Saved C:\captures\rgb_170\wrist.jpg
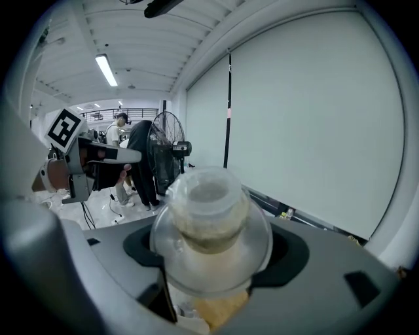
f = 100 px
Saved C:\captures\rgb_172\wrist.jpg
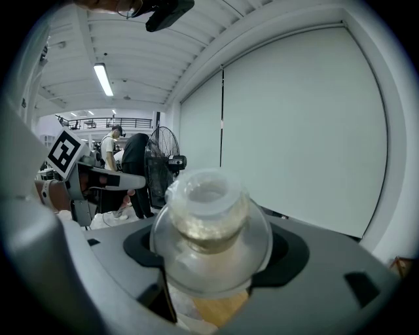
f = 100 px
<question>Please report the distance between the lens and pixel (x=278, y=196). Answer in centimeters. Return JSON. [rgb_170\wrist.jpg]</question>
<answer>{"result_cm": 82}</answer>
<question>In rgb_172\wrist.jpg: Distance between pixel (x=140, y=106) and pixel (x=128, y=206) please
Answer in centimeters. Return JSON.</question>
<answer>{"result_cm": 315}</answer>
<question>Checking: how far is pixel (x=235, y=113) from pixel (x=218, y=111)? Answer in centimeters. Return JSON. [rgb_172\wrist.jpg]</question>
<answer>{"result_cm": 35}</answer>
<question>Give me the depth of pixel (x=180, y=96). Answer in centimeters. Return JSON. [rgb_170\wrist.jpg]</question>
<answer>{"result_cm": 237}</answer>
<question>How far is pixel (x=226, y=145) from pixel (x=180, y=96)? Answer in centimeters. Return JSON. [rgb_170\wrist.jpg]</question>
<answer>{"result_cm": 222}</answer>
